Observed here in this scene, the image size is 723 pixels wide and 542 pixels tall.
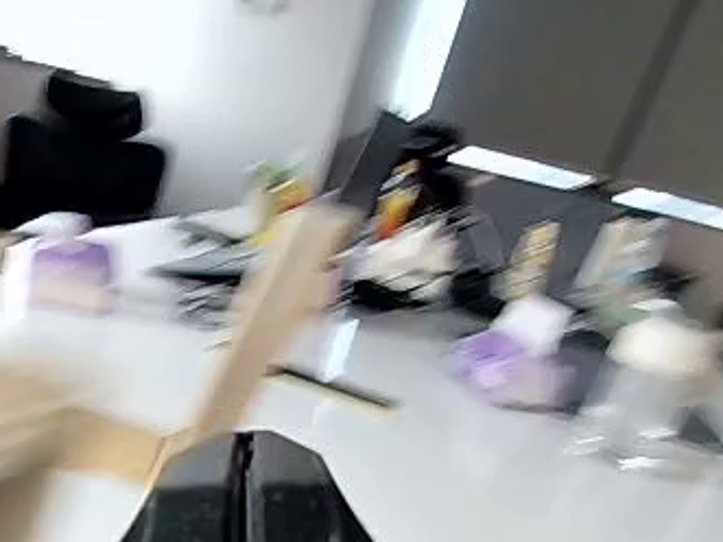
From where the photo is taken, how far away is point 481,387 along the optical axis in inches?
32.77

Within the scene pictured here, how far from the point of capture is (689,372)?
71.2cm

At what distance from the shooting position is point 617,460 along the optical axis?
2.392 feet

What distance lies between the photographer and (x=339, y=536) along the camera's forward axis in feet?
0.21

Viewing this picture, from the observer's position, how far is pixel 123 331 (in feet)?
2.37

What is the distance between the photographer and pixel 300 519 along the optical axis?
0.07 m

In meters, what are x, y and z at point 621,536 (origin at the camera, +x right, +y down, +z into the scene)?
(0.223, 0.227, 0.571)

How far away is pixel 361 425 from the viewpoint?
648 mm

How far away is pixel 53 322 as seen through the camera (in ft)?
2.29

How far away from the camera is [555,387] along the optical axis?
33.19 inches
